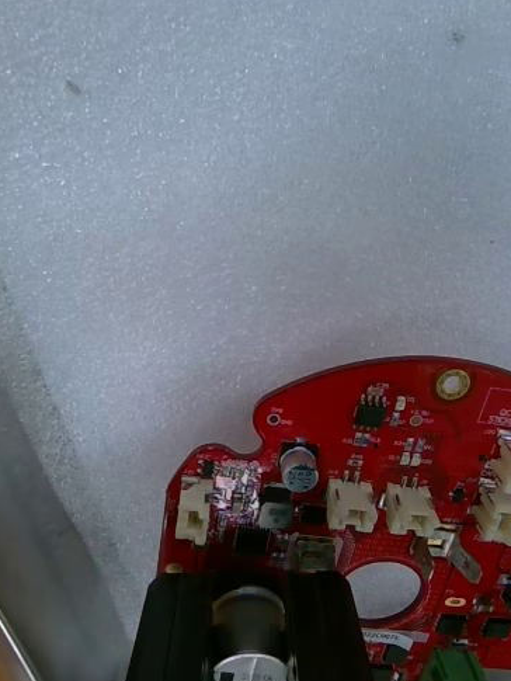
Question: Find the depth of the round red circuit board seen at [392, 485]. [centimeters] Digits only.
Answer: 11.2

Question: How far apart are the round red circuit board seen at [392, 485] and the point at [135, 229] in real space, point to point, in centimeters? Digits only.
Answer: 7.2

Question: So is the point at [232, 37] further from the camera than 14 cm, would you say? (yes/no)
Answer: no

Question: What depth would a depth sensor at the camera report for the point at [135, 229], in centimeters? Digits only.
Answer: 10.6

